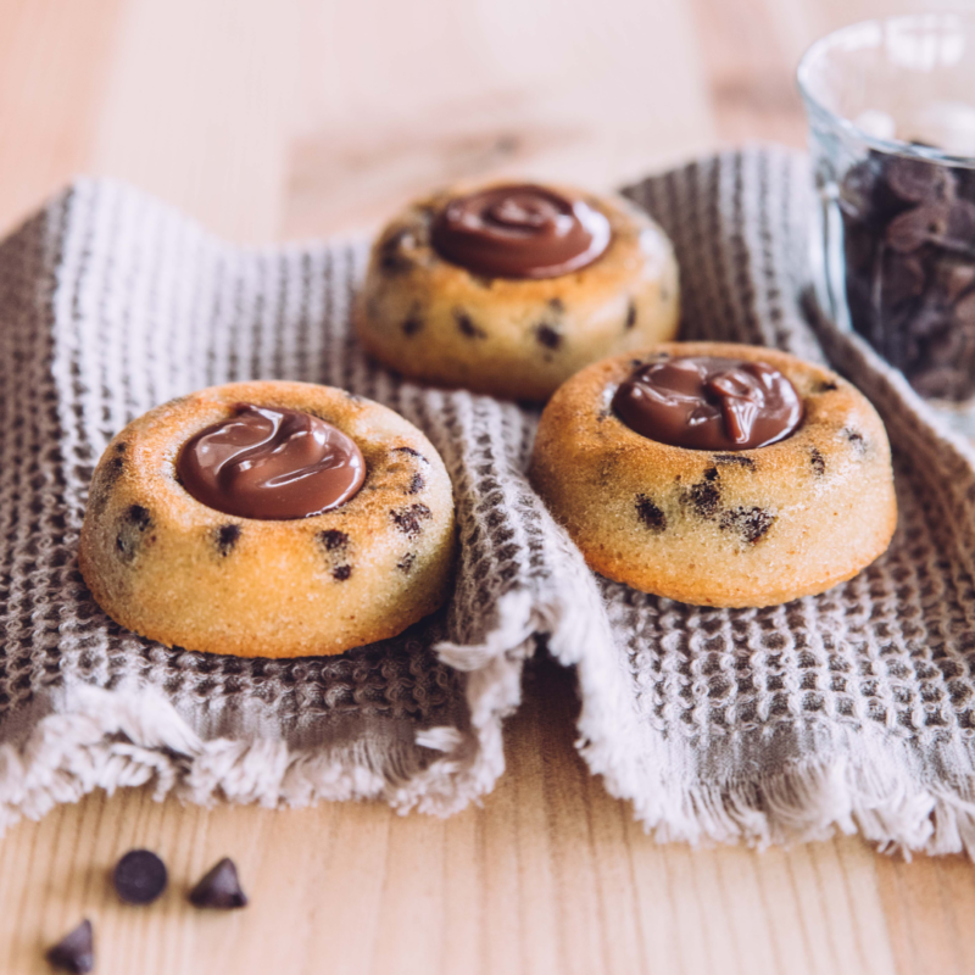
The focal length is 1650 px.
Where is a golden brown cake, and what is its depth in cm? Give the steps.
Position in the image: (269, 524)
Edge pixels: (83, 528), (452, 517)
Apparent size = √((452 − 83)² + (528 − 517)²) = 369 px
Physical size ≈ 6.9 cm
Distance from the camera = focal length × physical size / apparent size = 1650 × 6.9 / 369 = 30.9 cm
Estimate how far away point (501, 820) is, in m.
0.300
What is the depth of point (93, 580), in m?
0.313
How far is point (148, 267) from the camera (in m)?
0.410
